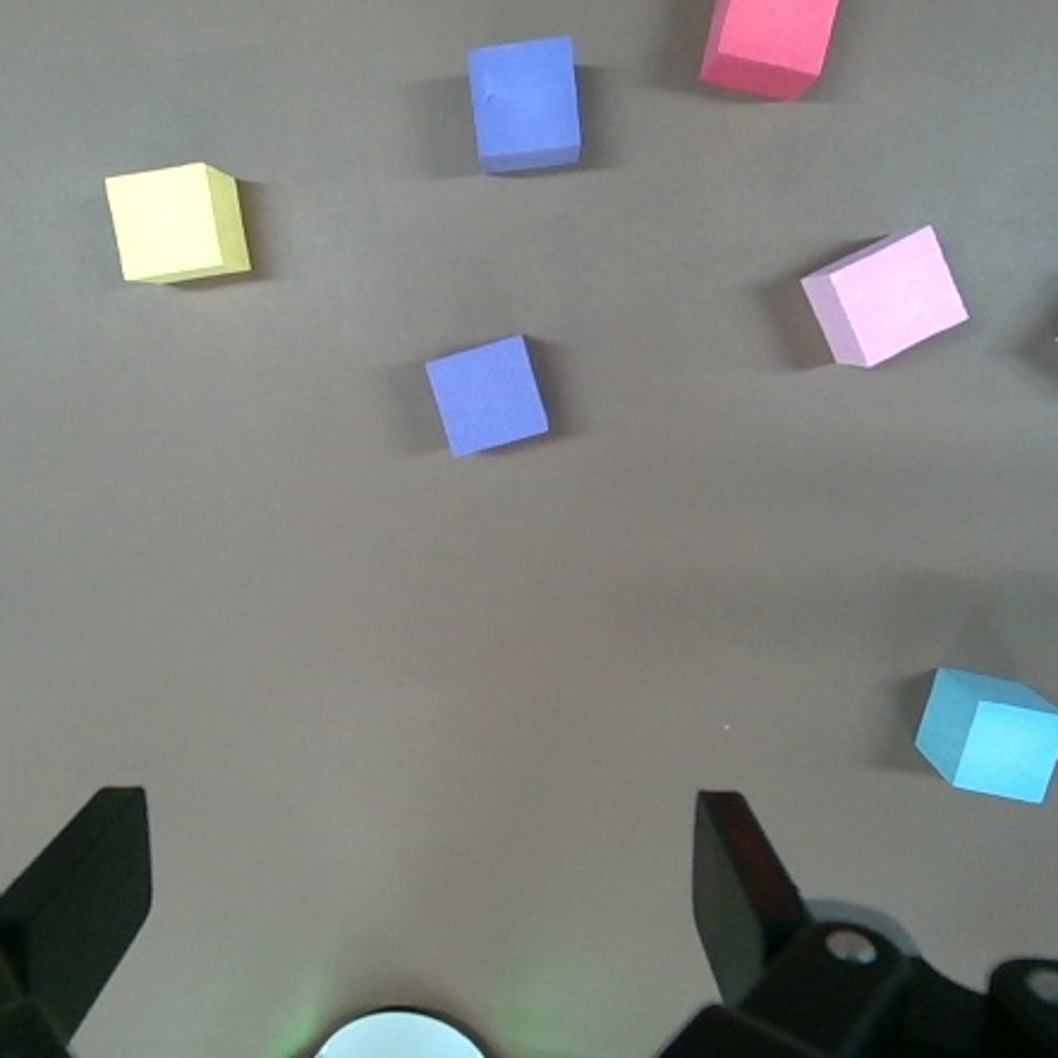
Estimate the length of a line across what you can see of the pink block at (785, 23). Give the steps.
Physical span ≈ 6.5 cm
Edge pixels: (715, 5), (829, 34)
Span in pixels = √((829 - 715)² + (34 - 5)²) = 118 px
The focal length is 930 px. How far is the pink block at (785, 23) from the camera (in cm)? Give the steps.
Distance = focal length × physical span / span in pixels = 930 × 6.5 / 118 = 51.2 cm
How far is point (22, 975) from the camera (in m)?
0.110
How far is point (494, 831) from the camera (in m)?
0.674
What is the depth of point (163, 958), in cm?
70.7
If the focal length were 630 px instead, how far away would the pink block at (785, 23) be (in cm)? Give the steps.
Distance = focal length × physical span / span in pixels = 630 × 6.5 / 118 = 34.7 cm
